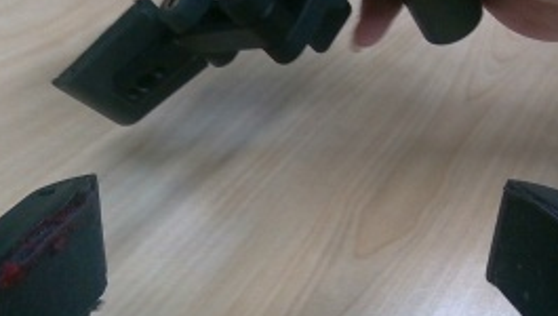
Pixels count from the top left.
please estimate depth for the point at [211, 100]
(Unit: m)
The range from the camera to the point at [211, 100] is 0.237 m.

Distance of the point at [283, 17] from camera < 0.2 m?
Yes.

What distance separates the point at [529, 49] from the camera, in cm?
Along the camera's viewing axis, the point at [529, 49] is 30.3 cm out.

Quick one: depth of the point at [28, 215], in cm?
The distance from the camera to the point at [28, 215] is 7.4 cm.

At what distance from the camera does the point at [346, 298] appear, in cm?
Measured from the camera, the point at [346, 298] is 18.0 cm away.

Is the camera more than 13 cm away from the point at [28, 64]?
Yes.

